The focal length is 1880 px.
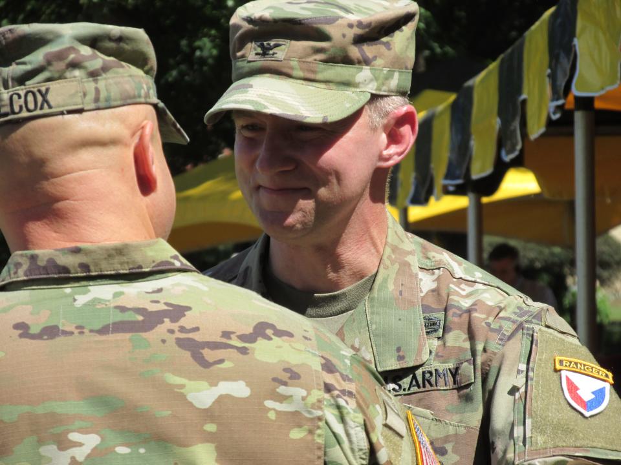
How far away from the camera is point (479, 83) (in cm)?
1162

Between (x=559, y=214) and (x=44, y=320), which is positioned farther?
(x=559, y=214)

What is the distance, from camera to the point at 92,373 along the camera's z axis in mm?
3242

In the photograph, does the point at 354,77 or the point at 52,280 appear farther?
the point at 354,77

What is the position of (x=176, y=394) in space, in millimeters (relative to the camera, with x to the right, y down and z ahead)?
(-233, 281, 3262)

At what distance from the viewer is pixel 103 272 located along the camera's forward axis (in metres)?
3.52

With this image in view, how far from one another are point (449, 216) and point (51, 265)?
63.4 ft

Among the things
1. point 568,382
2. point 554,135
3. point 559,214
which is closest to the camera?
point 568,382

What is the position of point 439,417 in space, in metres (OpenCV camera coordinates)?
(0.30, 0.44, 4.43)

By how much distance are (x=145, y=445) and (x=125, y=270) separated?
437mm

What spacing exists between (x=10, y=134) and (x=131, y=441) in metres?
0.69

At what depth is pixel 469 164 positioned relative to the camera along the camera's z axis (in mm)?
12695

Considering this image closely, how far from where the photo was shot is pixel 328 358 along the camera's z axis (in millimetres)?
3439

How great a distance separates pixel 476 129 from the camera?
1187 centimetres

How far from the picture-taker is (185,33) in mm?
23704

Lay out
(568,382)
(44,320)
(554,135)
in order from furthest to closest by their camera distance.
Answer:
(554,135) > (568,382) > (44,320)

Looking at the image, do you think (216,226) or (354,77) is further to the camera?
(216,226)

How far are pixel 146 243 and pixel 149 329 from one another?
292 mm

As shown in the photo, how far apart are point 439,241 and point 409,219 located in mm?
13979

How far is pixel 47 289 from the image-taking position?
3.52 m

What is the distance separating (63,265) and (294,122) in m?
1.28

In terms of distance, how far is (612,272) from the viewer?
142ft

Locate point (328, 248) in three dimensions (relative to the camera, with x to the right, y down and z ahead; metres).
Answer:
(0.05, 0.04, 4.86)
